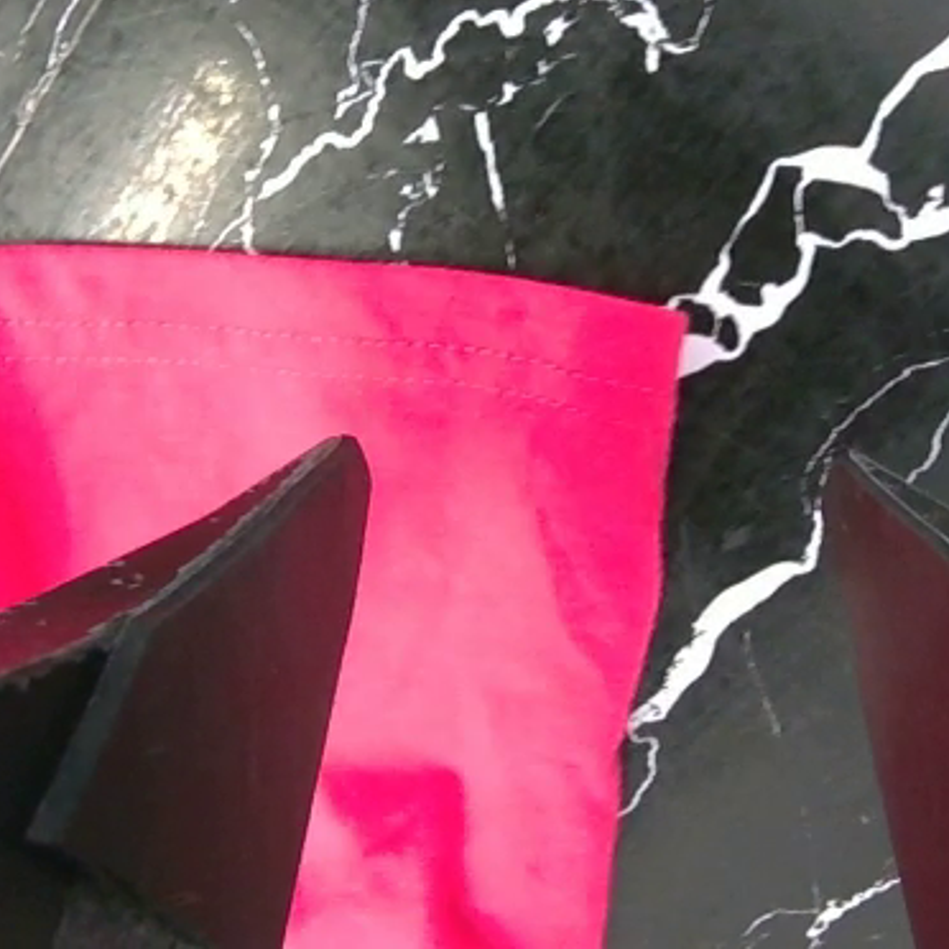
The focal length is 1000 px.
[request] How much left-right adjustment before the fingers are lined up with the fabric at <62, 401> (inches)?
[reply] 3.8 inches to the left
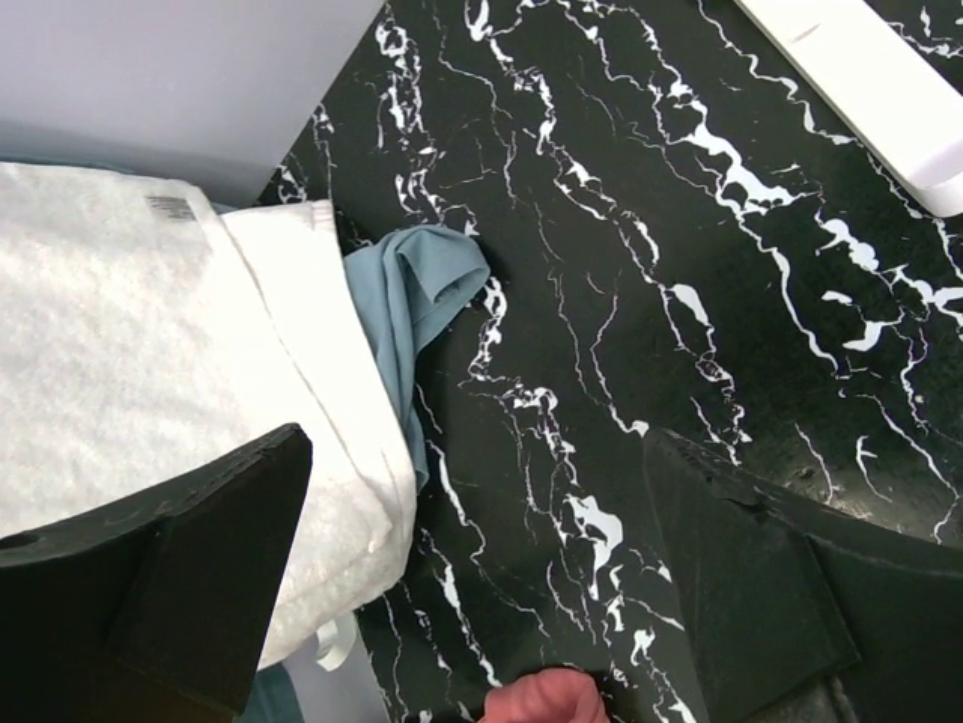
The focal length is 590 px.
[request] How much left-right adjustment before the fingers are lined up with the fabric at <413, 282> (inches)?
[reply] 1.9 inches to the left
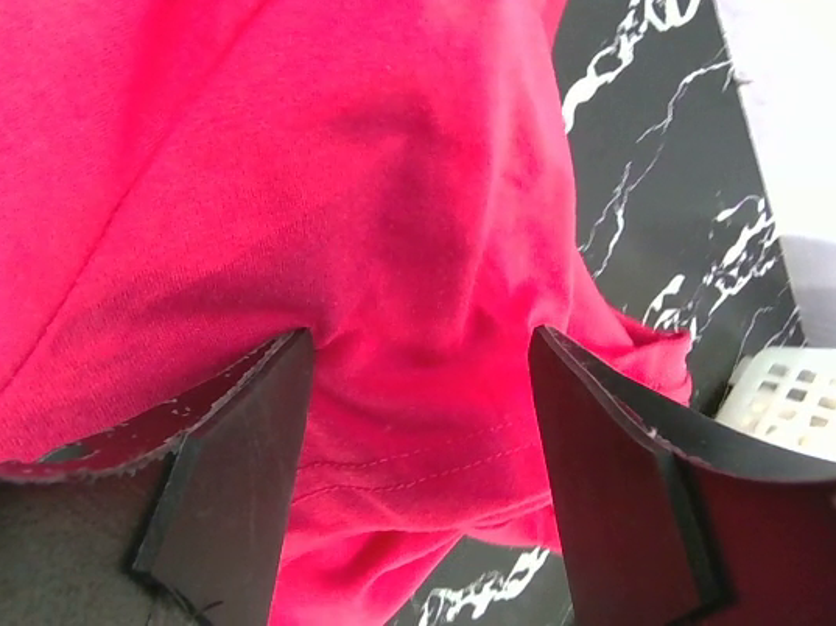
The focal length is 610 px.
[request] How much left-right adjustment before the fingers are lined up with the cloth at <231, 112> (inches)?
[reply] 1.4 inches to the left
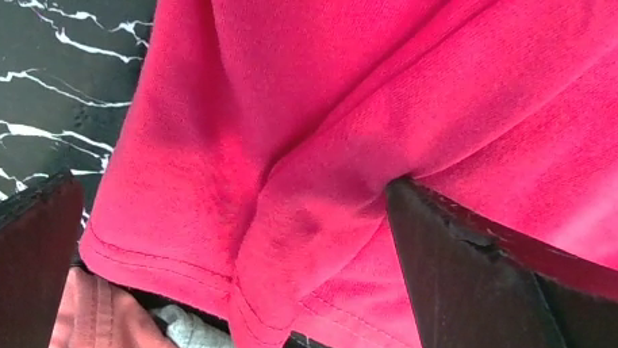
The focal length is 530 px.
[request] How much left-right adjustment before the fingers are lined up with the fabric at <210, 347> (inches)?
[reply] 0.5 inches to the left
